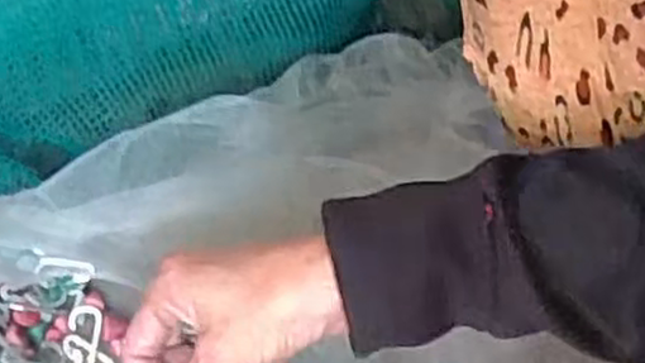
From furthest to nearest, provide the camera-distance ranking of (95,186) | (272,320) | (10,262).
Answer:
(10,262) → (95,186) → (272,320)

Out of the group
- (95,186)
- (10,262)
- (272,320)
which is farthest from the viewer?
(10,262)

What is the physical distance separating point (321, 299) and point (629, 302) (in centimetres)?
11.7

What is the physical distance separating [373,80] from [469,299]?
0.637 ft

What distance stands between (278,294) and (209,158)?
129 mm

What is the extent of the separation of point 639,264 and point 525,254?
0.133 feet

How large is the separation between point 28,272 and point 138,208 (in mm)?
95

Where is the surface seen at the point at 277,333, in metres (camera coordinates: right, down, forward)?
(-0.018, 0.062, 0.383)

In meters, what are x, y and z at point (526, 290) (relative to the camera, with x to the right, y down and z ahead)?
(0.079, 0.042, 0.368)

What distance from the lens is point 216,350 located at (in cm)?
39.1

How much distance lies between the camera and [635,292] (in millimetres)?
358

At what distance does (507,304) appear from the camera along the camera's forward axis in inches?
14.67

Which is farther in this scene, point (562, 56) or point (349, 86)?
point (349, 86)

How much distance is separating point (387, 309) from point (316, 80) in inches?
7.01

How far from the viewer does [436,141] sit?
1.827 feet

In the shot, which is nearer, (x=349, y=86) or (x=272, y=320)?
(x=272, y=320)

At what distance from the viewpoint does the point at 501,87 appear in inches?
16.90

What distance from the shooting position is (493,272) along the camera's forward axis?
14.44 inches

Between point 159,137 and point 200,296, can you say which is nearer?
point 200,296

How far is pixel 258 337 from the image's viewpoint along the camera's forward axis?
38.5 cm

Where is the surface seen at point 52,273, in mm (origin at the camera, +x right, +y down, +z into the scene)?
(-153, 53, 525)

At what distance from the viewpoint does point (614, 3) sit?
39.0 centimetres

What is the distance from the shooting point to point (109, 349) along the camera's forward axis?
0.519 m
